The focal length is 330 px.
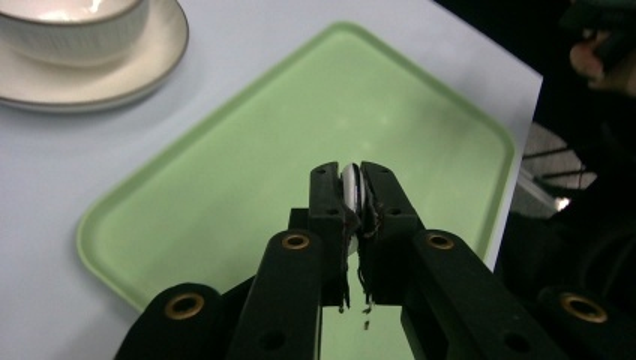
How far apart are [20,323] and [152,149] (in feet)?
0.441

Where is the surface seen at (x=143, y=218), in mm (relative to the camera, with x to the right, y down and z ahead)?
(-122, 26, 227)

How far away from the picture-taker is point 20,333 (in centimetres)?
18.0

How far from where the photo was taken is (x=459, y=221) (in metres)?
0.314

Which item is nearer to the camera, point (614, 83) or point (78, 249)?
point (78, 249)

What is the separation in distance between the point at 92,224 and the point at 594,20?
1.271ft

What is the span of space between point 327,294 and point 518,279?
30.4 centimetres

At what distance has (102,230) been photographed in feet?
0.706

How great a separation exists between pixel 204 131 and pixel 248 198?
69mm

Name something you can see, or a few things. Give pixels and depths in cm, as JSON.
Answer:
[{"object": "spoon", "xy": [351, 188], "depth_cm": 9.5}]

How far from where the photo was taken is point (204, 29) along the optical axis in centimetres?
34.1

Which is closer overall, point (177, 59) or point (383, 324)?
point (383, 324)

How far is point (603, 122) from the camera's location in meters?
0.385

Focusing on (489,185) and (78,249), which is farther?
(489,185)

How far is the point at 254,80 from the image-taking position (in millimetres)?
306

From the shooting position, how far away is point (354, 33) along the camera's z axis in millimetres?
408

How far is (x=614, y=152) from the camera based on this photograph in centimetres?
37.4

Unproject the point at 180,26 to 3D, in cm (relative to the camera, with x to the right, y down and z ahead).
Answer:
(-12.4, -14.0, 29.3)
